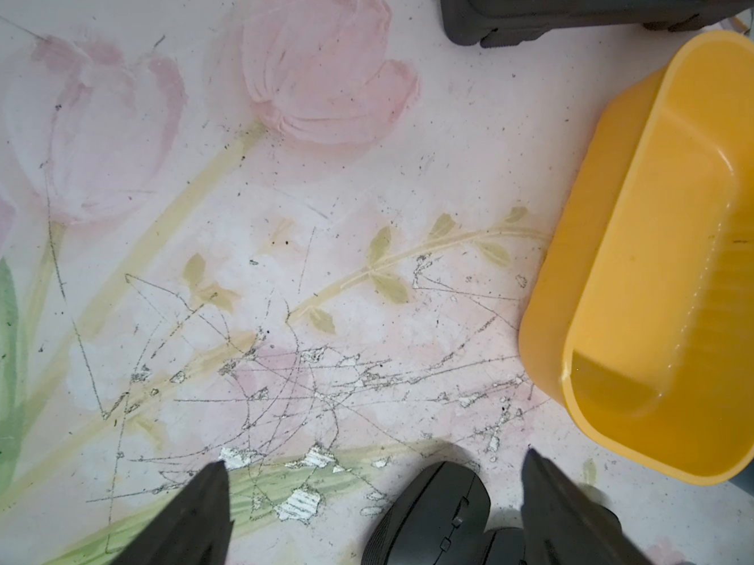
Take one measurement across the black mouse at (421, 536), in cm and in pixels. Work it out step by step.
Actual size ≈ 6.0 cm
Opposite edges: (384, 515), (467, 563)
Size in pixels = √((467 − 384)² + (563 − 515)²) = 96 px
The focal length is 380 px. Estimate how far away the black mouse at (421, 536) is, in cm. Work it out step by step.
Depth = focal length × actual size / size in pixels = 380 × 6.0 / 96 = 23.8 cm
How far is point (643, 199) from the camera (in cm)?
29.1
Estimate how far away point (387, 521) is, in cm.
24.5
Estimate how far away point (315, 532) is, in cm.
24.8
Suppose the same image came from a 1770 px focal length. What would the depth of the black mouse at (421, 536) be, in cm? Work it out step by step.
Depth = focal length × actual size / size in pixels = 1770 × 6.0 / 96 = 110.6 cm
